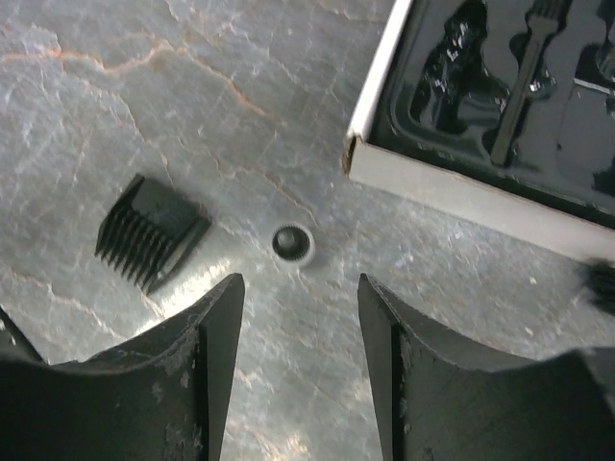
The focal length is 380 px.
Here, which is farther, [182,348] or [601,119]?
[601,119]

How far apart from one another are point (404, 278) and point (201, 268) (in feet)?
0.359

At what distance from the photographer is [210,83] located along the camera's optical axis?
218 millimetres

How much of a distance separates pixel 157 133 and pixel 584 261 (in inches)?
9.54

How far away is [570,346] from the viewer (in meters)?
0.190

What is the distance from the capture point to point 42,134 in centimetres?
22.1

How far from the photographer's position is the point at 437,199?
183mm

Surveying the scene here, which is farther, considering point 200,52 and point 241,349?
point 200,52

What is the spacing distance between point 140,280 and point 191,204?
50 millimetres

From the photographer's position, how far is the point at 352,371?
0.194 m

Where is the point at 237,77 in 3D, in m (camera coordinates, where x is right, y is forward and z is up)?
(-0.040, 0.218, 0.090)

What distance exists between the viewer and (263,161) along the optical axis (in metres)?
0.211

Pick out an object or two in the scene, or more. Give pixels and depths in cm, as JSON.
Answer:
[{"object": "small brush", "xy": [524, 86], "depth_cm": 15.5}, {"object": "tiny cylinder", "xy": [292, 243], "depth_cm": 16.2}]

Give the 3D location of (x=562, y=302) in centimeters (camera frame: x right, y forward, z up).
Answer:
(13.3, 19.3, -3.7)

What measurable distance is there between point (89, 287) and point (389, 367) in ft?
0.593

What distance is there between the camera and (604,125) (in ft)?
0.551

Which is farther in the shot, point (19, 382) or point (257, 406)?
point (257, 406)

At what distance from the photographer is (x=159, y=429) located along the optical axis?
2.52 inches
